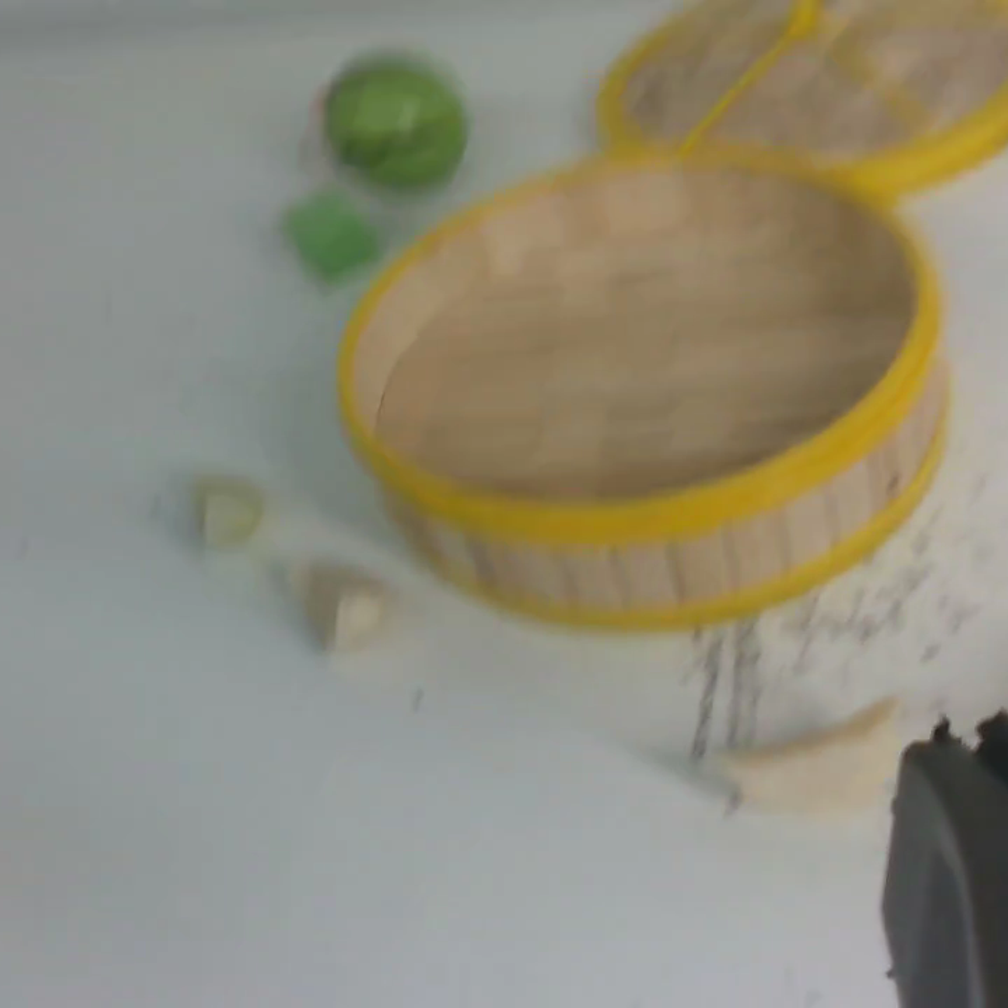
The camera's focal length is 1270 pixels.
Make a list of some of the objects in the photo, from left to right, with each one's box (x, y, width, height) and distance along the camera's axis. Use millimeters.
1. small beige block: [193, 476, 72, 73], 552 mm
2. small pale green block: [283, 189, 98, 94], 629 mm
3. small beige block: [294, 563, 97, 89], 492 mm
4. green ball: [323, 56, 146, 134], 640 mm
5. round wooden bowl: [339, 153, 607, 476], 488 mm
6. small beige block: [721, 697, 183, 116], 369 mm

